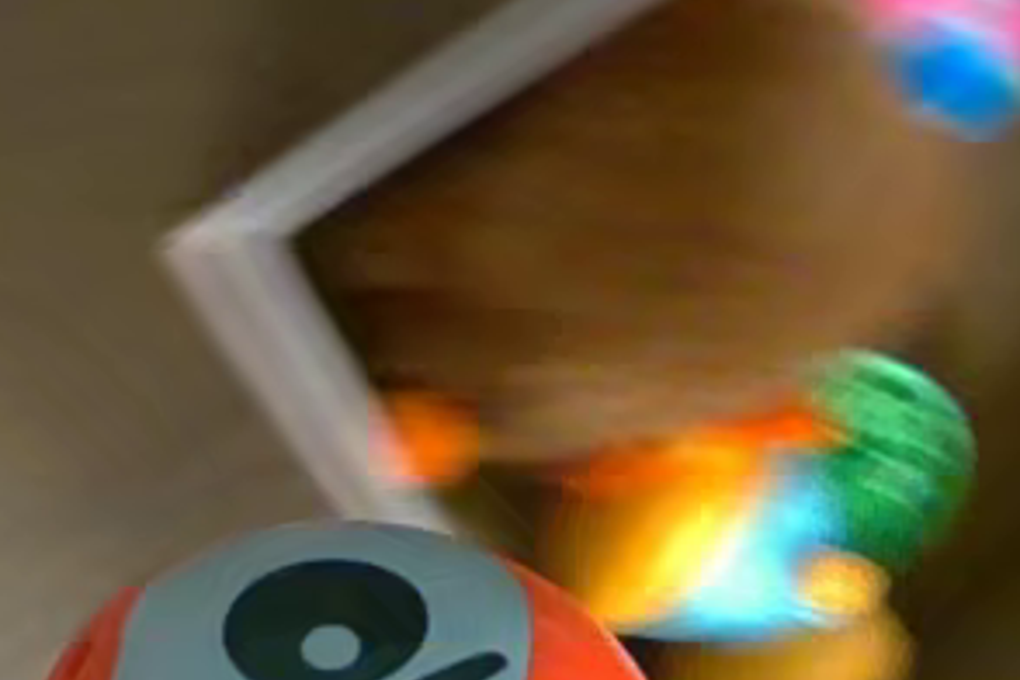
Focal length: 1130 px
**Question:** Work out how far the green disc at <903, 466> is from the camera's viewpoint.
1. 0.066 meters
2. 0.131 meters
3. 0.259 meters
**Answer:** 3. 0.259 meters

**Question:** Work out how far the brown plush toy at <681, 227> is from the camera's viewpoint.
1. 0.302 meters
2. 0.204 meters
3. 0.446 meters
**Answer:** 2. 0.204 meters

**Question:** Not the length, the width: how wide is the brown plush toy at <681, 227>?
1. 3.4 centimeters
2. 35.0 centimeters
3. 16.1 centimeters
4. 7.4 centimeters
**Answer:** 4. 7.4 centimeters

